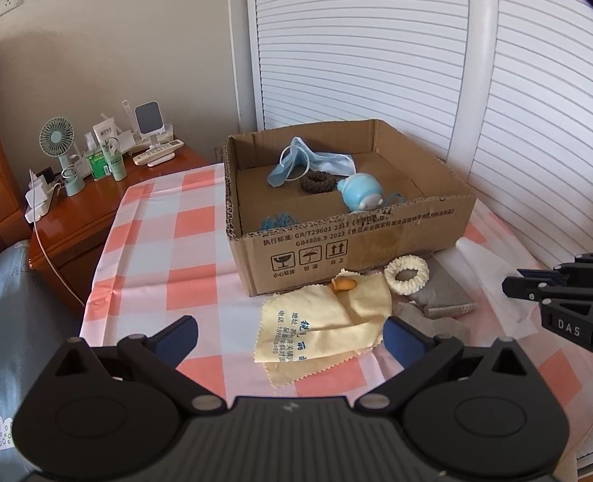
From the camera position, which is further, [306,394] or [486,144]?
[486,144]

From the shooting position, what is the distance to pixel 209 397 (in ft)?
0.193

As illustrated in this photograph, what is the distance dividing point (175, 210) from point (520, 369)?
1.351 feet

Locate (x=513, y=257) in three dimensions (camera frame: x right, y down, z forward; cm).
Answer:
(27.8, 1.8, 28.9)

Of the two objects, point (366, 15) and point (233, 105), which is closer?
point (366, 15)

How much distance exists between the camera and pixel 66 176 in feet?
1.769

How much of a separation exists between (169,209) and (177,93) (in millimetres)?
646

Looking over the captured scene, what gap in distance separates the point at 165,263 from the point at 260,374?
6.89 inches

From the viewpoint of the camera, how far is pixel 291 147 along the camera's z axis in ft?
1.261

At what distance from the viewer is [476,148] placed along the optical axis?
40.2cm

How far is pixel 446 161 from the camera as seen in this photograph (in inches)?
18.42

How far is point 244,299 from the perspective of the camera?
269mm

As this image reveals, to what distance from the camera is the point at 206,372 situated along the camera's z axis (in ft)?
0.698

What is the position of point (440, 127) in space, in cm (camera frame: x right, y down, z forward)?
(28.1, -22.3, 47.7)

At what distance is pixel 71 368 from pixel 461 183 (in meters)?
0.344

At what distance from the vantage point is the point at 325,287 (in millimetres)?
259

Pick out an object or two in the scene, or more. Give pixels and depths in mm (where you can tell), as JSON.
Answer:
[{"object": "table", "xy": [171, 269], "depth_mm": 298}, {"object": "brown hair tie", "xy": [319, 181]}, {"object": "yellow cloth", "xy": [317, 327], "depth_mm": 239}, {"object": "blue face mask", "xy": [313, 162], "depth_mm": 404}, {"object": "small blue toy", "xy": [361, 193], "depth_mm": 302}]
